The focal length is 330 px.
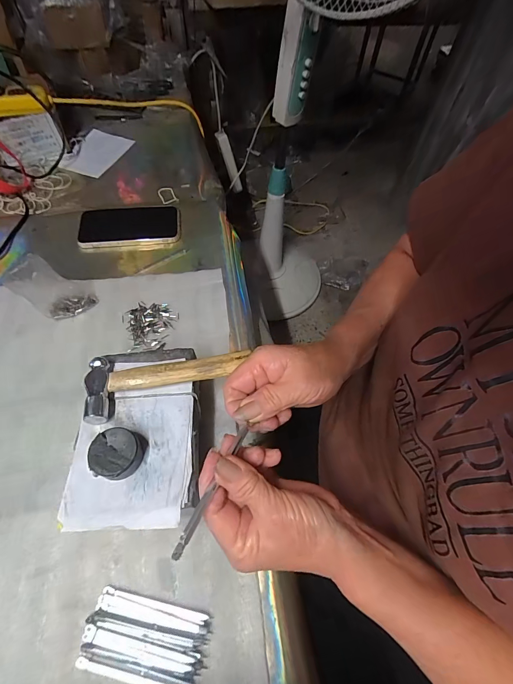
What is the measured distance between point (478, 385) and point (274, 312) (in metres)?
0.84

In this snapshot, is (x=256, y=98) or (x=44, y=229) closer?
(x=44, y=229)

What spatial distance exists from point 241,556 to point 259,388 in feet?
0.37

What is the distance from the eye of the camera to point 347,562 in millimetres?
206

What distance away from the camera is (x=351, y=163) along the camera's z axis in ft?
4.42

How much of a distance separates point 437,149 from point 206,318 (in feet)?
2.60

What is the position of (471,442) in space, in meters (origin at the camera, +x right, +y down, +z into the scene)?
(0.137, 0.064, 0.211)

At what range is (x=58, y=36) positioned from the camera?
654mm

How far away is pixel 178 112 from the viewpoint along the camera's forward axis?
681 millimetres

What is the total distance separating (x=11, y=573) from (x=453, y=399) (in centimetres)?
38.4

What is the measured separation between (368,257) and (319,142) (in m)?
0.62

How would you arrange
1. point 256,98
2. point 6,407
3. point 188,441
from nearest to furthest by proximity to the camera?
1. point 188,441
2. point 6,407
3. point 256,98

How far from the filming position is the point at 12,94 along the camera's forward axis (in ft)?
1.81

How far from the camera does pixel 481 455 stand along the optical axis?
20.4 centimetres

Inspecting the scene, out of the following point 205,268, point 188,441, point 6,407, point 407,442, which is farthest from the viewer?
point 205,268

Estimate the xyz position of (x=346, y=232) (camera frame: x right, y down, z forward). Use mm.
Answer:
(332, -405, 1217)

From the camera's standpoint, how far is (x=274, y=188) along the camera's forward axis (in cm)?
83.6

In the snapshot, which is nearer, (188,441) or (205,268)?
(188,441)

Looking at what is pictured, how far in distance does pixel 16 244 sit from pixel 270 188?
22.81 inches

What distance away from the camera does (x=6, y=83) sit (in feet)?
1.76

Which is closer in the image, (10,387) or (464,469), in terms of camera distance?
(464,469)

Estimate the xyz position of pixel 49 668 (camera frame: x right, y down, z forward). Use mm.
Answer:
(-161, 254, 257)

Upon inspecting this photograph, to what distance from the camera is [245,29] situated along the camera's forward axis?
3.425 ft
